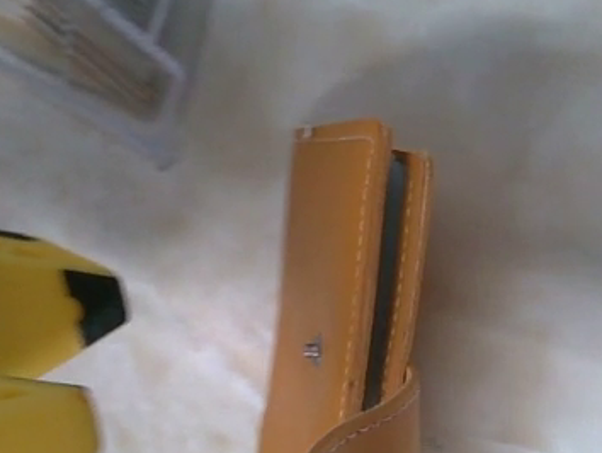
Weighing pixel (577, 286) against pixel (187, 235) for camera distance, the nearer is pixel (577, 286).
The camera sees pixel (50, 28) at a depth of 20 centimetres.
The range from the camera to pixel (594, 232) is 15 centimetres.
